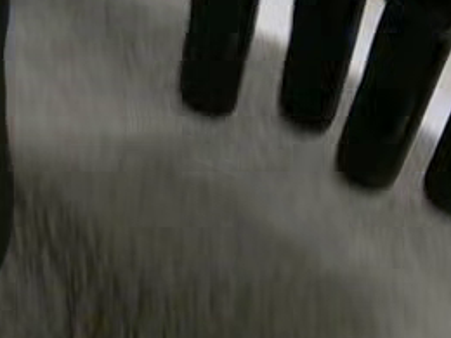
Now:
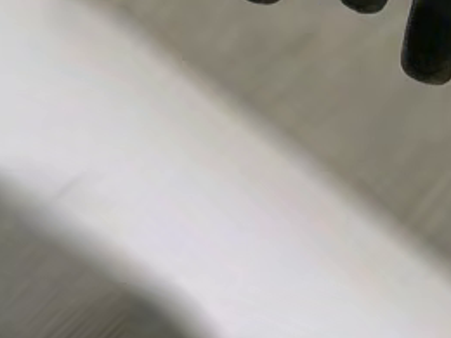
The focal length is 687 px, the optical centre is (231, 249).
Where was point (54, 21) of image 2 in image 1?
out of view
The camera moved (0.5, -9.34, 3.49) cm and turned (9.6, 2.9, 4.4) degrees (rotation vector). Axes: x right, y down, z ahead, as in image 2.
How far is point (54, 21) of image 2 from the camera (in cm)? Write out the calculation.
Same point in image 1: out of view, so can't triangulate
Depth by eye ≈ 78.6 cm
